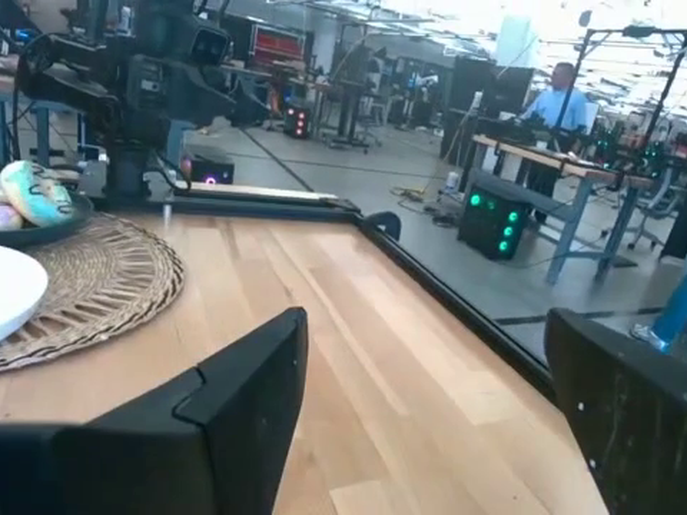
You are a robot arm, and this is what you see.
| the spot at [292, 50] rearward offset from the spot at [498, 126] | 102.7 centimeters |
